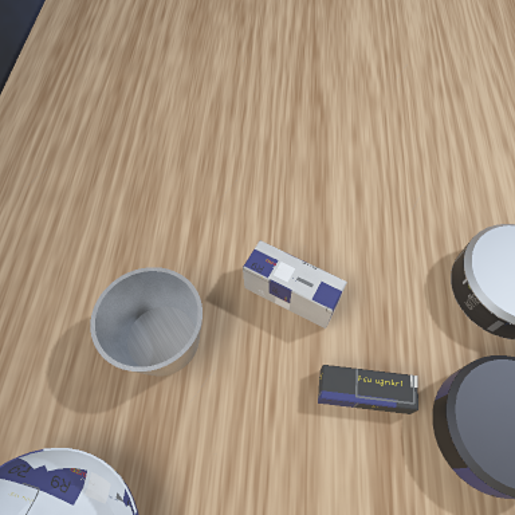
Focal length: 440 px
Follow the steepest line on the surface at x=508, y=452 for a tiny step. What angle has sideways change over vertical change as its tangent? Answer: 90°
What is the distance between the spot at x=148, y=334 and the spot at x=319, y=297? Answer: 5 in
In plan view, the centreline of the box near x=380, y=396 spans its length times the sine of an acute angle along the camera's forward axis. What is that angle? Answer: 8°
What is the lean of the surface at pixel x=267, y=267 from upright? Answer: 90°
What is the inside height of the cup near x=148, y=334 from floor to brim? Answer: 2 in
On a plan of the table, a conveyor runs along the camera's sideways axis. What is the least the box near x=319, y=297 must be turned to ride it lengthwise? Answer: 29°
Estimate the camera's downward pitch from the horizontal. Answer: 63°
